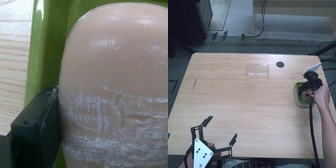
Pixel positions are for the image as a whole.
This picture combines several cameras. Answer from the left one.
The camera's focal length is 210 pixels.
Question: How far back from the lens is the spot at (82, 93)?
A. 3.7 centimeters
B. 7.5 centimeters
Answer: B

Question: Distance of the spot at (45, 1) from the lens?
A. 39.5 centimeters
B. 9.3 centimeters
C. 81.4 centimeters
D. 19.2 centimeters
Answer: B

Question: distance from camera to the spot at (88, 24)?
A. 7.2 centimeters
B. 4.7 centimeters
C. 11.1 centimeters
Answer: A

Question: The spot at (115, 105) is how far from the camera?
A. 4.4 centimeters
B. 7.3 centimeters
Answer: B

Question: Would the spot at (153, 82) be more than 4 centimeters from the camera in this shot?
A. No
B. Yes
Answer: B

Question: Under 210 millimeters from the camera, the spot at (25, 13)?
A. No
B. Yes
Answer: B

